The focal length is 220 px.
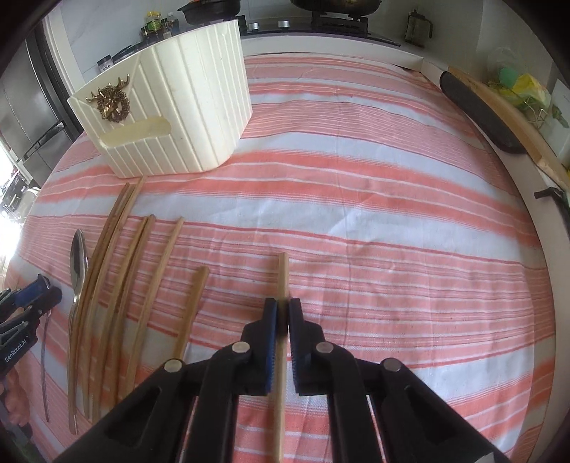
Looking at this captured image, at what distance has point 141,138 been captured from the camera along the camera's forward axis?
146 millimetres

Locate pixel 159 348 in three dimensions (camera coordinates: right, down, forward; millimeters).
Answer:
(-80, 67, 116)

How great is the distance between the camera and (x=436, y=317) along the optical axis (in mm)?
112

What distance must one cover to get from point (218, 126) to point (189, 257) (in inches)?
4.27

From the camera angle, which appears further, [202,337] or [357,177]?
[357,177]

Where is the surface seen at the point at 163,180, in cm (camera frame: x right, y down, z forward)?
(-11.5, -6.4, 18.4)

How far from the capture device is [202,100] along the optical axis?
5.02 inches

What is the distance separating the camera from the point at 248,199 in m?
0.164

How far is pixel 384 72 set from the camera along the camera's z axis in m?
0.312

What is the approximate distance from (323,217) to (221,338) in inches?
4.16

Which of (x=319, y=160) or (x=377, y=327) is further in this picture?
(x=319, y=160)

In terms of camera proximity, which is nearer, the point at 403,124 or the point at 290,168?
the point at 290,168

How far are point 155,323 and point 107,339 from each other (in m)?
0.051

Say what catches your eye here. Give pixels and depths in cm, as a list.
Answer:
- chopstick (283, 274): 13.2 cm

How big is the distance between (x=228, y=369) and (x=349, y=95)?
32.3cm

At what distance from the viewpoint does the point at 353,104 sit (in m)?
0.221

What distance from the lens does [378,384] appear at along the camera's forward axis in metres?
0.062

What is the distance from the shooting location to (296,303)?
0.114 metres
